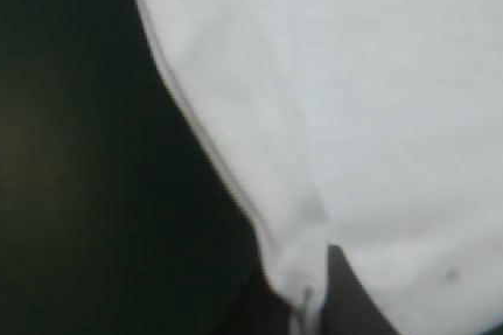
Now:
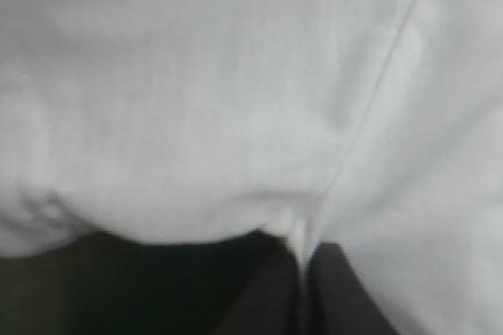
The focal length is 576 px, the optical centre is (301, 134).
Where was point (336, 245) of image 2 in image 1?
moved
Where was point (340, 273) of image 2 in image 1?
on the gripper
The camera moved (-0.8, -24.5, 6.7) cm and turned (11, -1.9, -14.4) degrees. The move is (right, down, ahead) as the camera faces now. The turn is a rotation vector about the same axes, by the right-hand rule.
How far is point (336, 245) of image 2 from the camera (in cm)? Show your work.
Same point in image 1: it moved, so can't triangulate
Depth by eye ≈ 11.5 cm
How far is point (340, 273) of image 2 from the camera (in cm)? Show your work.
Same point in image 1: it moves with the camera, so can't triangulate
Depth by eye ≈ 10.1 cm
